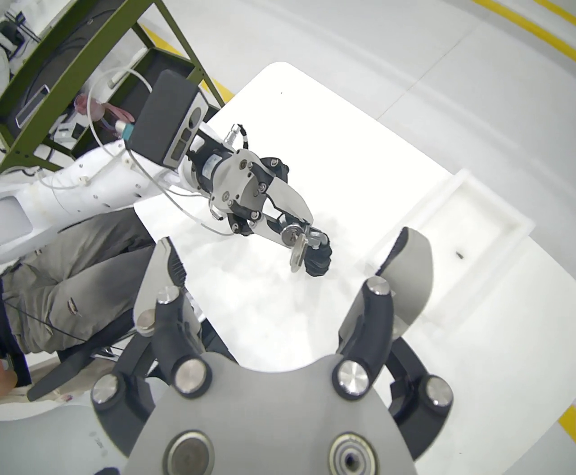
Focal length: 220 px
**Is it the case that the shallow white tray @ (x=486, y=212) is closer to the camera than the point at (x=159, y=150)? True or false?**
False.

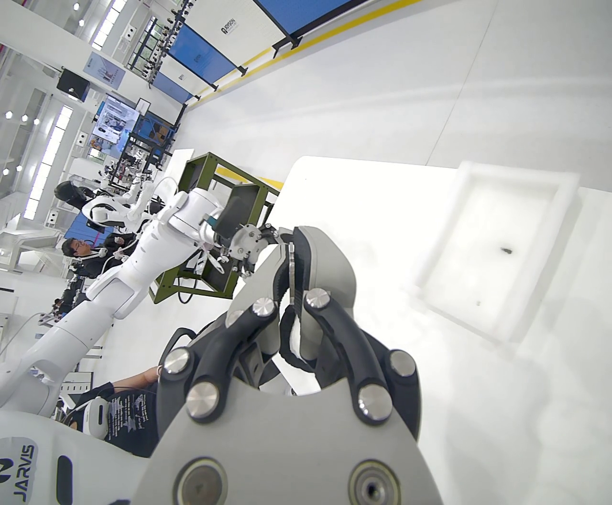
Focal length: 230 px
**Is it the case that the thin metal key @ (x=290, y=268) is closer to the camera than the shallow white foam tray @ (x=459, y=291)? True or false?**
True.

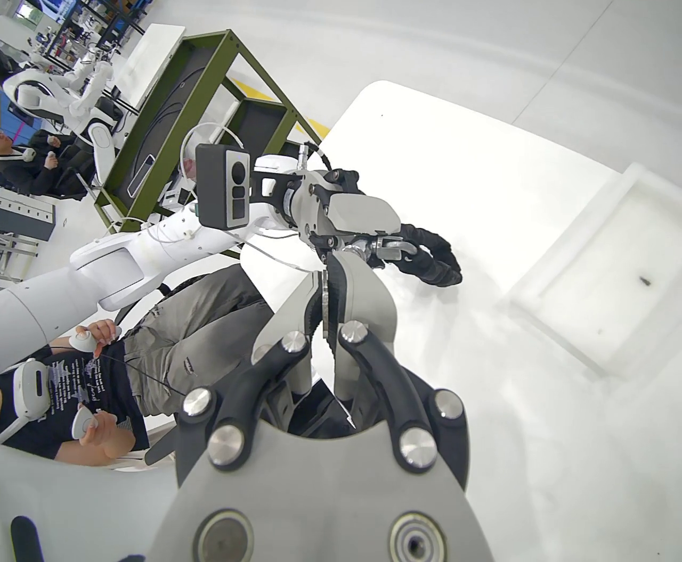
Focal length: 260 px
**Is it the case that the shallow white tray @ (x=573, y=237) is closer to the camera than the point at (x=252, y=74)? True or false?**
True.

